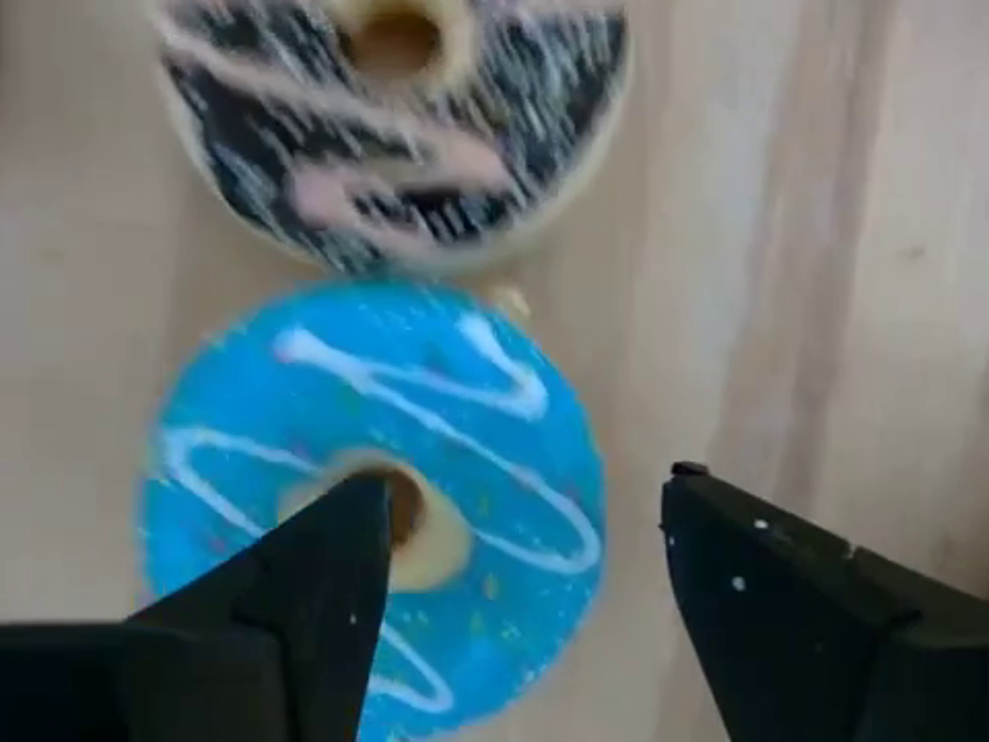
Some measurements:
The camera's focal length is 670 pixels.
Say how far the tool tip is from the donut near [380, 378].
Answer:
My estimate: 3.0 centimetres.
